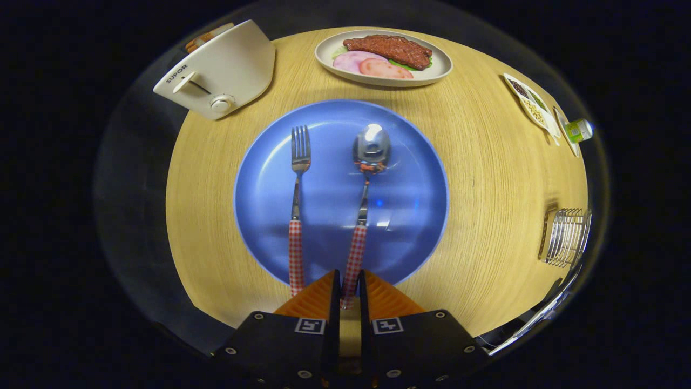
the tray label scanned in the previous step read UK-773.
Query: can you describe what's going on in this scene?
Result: a gripper is reaching over a light wooden table with a blue plate that has a fork and a spoon on it. behind it there's a white toaster and an oval plate with a piece of meat and some pink and red slices. off to the right are a pale dish of food, a small container with a green label and a wire rack.
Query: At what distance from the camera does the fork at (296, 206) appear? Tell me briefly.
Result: Somewhere near 171mm.
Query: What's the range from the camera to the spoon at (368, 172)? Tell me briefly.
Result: The depth is 168mm.
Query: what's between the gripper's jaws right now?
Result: the spoon's checkered handle
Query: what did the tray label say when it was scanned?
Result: the tray label read UK-773.
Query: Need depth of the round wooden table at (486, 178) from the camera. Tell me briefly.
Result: Looks like 166mm.
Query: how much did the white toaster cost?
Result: can't tell from the photo
